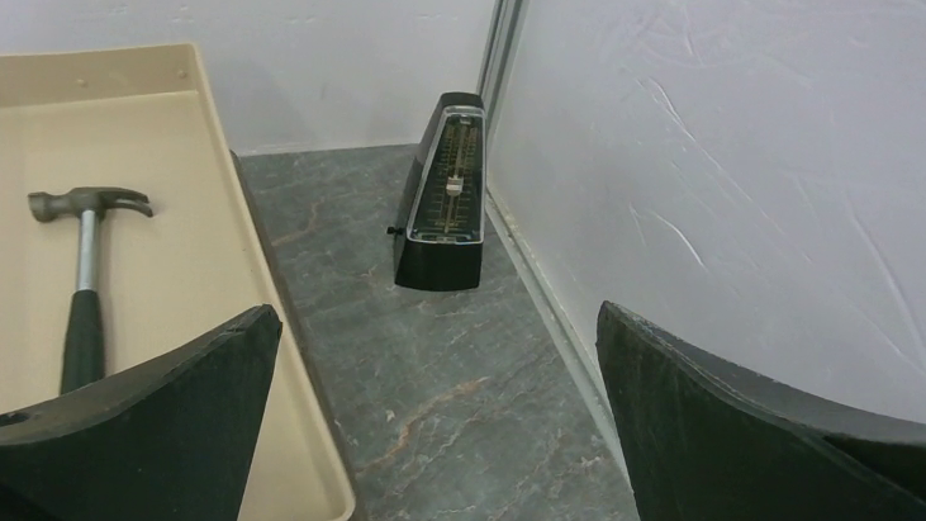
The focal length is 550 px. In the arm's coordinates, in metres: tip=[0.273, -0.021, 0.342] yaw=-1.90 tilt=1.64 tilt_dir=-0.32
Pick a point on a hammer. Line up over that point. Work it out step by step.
Hammer: pixel (86, 203)
Spot straight below the gripper: below the image
Offset right in the image ≈ -0.211 m
Offset up in the image ≈ 0.176 m
Image right, in the arm's axes = (cos(yaw), sin(yaw)) = (cos(-1.90), sin(-1.90)) = (-0.323, -0.946)
Image up, in the arm's axes = (-sin(yaw), cos(yaw)) = (0.946, -0.323)
Move = offset right * image right + offset up * image up = -0.211 * (-0.323, -0.946) + 0.176 * (0.946, -0.323) = (0.235, 0.143) m
New position = tip + move = (0.273, -0.021) + (0.235, 0.143) = (0.508, 0.122) m
Distance to move = sqrt(0.235^2 + 0.143^2) = 0.275 m
Lined up already (within 0.02 m)? 0.275 >= 0.02, so no
